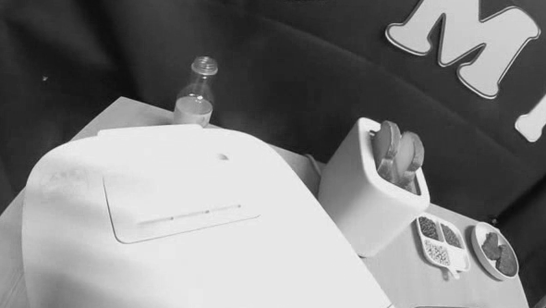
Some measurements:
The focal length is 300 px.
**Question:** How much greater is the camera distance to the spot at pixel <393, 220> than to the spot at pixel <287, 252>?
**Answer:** around 21 centimeters

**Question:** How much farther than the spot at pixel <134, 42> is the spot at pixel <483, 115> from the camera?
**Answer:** around 12 centimeters

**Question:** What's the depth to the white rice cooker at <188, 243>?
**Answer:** around 18 centimeters

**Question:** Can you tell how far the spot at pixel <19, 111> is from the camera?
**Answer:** around 56 centimeters

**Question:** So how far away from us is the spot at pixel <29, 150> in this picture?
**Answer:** around 62 centimeters

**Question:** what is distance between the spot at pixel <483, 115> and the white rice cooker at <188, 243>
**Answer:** around 80 centimeters

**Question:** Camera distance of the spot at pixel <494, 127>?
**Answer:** around 66 centimeters

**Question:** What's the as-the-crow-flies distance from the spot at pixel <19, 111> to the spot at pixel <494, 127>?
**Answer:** around 128 centimeters

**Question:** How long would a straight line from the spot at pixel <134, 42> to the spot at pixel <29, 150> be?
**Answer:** around 47 centimeters

